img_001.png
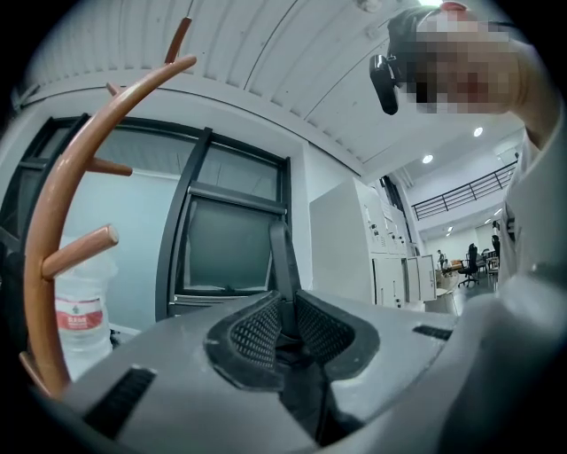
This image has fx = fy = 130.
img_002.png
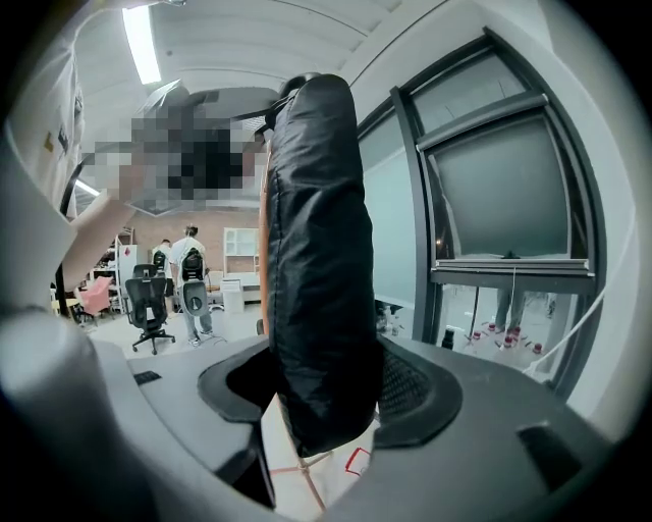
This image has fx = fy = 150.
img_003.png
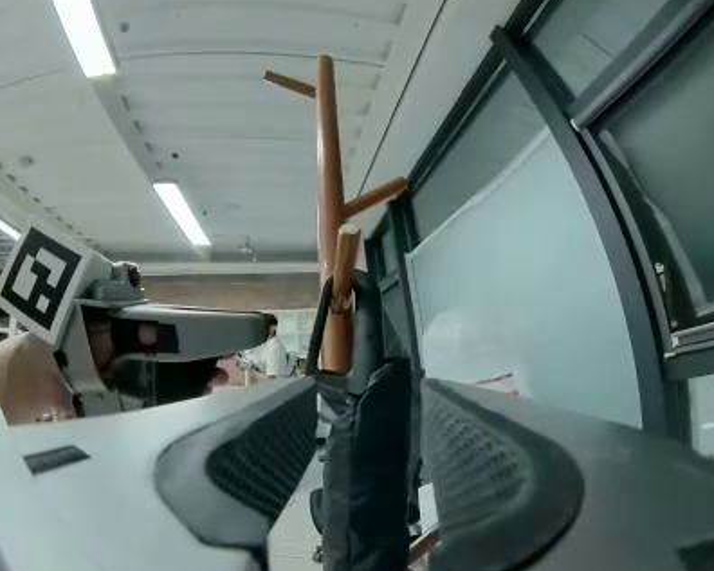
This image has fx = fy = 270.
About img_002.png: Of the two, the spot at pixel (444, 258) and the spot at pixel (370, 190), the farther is the spot at pixel (370, 190).
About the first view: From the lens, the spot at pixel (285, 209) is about 1283 mm away.
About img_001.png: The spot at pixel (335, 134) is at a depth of 1486 mm.
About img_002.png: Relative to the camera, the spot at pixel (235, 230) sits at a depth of 3601 mm.
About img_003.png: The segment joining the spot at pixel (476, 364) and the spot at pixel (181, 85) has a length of 2211 mm.
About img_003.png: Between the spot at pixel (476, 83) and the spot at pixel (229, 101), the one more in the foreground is the spot at pixel (476, 83).
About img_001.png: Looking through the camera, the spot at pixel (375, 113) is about 1119 mm away.
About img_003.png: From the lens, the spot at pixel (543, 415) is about 71 mm away.
